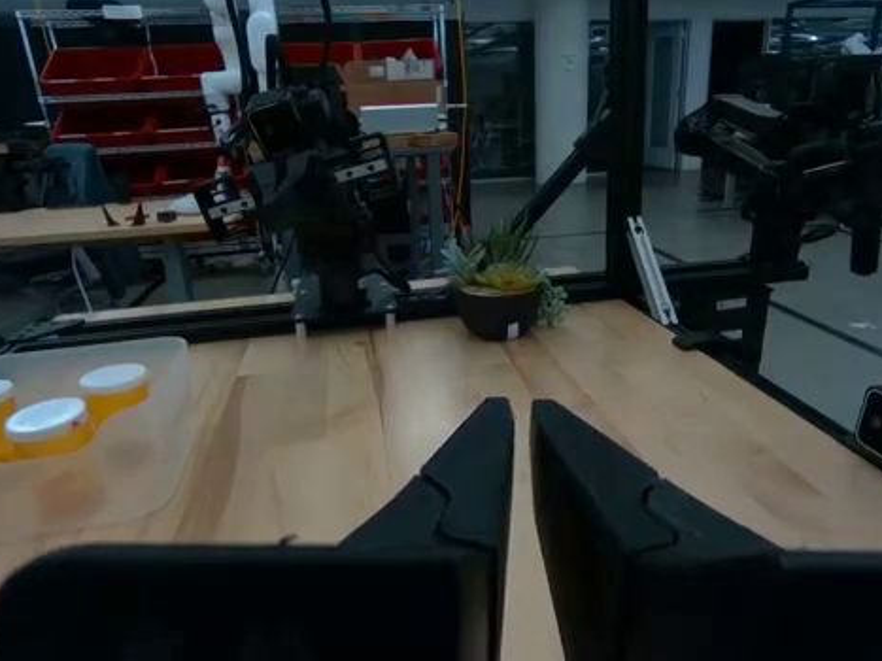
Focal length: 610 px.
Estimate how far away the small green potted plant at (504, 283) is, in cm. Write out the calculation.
True span ≈ 12.4 cm
Edges: (488, 233), (522, 336)
Span in pixels = √((522 − 488)² + (336 − 233)²) = 108 px
Depth = focal length × true span / span in pixels = 610 × 12.4 / 108 = 70.0 cm
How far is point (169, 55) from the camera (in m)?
3.78
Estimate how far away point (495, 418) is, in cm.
9.6
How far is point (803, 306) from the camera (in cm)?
323.0
